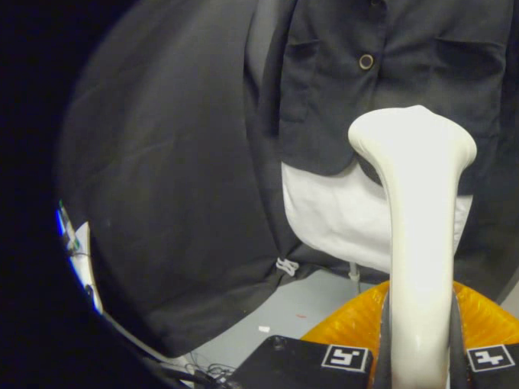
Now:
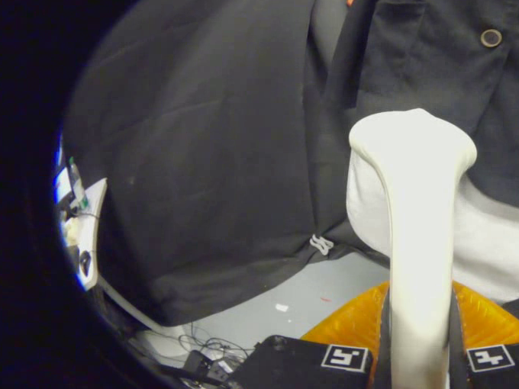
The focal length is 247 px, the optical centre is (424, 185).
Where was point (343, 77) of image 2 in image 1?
[270, 109]
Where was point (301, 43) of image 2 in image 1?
[239, 77]
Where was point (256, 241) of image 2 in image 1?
[228, 270]
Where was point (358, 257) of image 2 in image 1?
[324, 273]
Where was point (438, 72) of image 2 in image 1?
[330, 96]
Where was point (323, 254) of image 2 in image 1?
[290, 275]
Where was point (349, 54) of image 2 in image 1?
[270, 90]
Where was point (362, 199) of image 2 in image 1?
[296, 205]
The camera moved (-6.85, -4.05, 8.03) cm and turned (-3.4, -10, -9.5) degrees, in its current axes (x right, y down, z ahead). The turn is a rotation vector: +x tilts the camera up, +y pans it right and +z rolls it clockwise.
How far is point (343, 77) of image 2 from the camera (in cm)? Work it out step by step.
In image 1: (270, 109)
Lens distortion: too large to triangulate
Depth by eye ~ 31.3 cm
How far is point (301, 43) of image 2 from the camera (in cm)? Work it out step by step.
In image 1: (239, 77)
Lens distortion: too large to triangulate
Depth by eye ~ 62.3 cm
